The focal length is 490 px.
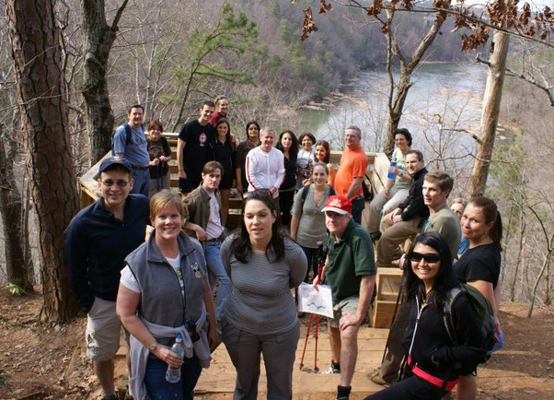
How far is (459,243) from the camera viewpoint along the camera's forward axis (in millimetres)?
4039

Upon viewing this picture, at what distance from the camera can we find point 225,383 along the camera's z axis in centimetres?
382

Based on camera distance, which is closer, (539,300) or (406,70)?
(406,70)

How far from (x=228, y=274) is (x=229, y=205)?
13.6 feet

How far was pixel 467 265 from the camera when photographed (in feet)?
10.5

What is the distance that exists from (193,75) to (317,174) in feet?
53.9

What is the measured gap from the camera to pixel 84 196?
18.8 feet

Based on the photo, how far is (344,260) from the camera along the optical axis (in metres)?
3.48

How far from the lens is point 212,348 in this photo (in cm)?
314

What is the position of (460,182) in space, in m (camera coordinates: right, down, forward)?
(9.29, -0.86, 24.78)

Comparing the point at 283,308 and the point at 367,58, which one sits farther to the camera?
the point at 367,58

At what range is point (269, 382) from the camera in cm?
312

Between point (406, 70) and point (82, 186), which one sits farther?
point (406, 70)

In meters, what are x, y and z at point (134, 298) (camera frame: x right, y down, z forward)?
(-0.76, 0.53, 2.63)

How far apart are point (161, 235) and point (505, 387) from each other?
3313mm

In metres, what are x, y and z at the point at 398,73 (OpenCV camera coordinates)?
(8.92, -9.33, 36.12)

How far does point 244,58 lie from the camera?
27688mm

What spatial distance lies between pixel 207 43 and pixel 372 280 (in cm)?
1700

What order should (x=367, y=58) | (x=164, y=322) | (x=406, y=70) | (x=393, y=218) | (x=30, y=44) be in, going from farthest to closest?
(x=367, y=58)
(x=406, y=70)
(x=393, y=218)
(x=30, y=44)
(x=164, y=322)

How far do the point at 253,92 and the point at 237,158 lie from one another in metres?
22.1

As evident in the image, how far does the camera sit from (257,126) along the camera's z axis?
6.50 meters

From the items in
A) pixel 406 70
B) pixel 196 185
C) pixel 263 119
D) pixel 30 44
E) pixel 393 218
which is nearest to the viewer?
pixel 30 44

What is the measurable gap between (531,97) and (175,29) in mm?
20888
